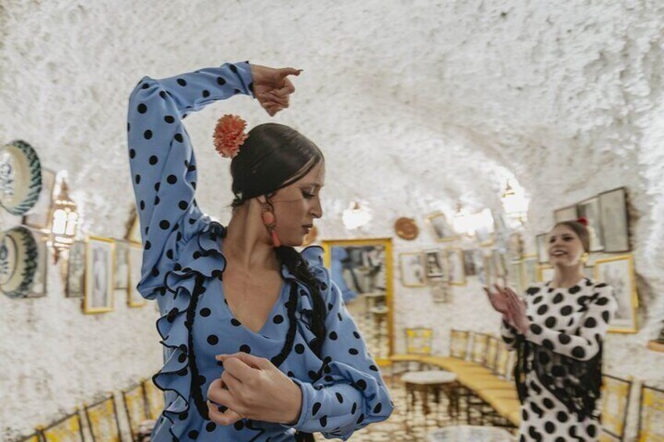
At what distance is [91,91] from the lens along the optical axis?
2.08m

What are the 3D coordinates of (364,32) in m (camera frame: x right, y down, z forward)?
(0.14, -0.80, 2.48)

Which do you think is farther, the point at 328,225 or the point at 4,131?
the point at 328,225

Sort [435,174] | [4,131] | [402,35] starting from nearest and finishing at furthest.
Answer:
[4,131] < [402,35] < [435,174]

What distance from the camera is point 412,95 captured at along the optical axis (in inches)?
124

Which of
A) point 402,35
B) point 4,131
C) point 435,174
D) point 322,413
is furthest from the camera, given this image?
point 435,174

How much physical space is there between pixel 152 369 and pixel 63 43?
1.72 meters

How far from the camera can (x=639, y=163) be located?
7.23ft

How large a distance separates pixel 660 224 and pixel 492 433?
3.50 feet

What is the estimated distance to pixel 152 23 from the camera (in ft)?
6.70

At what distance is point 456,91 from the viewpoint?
2.89m

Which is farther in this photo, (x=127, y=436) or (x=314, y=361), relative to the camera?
(x=127, y=436)

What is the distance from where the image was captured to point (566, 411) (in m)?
1.92

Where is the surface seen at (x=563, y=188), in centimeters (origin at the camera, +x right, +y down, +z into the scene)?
(111, -16, 281)

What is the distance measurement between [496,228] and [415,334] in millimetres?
1467

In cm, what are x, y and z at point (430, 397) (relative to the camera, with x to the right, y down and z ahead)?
(73, 132, 438)

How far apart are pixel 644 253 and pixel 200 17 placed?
73.5 inches

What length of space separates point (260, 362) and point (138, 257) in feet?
8.38

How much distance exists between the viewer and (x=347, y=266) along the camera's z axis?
527 centimetres

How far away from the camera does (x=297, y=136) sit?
749 millimetres

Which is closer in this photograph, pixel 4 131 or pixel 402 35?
pixel 4 131

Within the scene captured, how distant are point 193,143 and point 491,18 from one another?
149 centimetres

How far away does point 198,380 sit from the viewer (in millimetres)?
691
